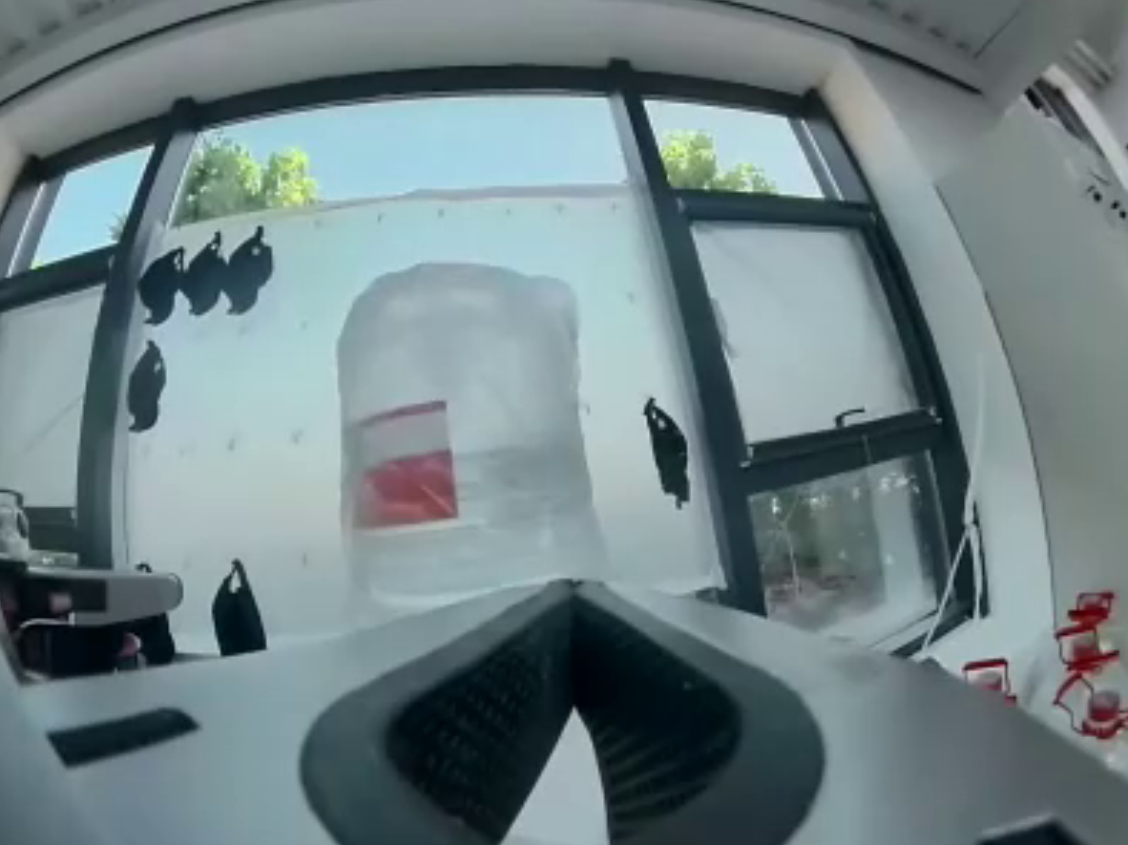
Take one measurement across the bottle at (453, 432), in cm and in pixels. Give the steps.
Actual span ≈ 23.5 cm
Edges: (340, 445), (579, 418)
Span in the image = √((579 - 340)² + (445 - 418)²) = 241 px
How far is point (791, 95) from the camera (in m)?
1.671
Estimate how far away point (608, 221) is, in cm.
134.5
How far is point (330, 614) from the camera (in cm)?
92.4
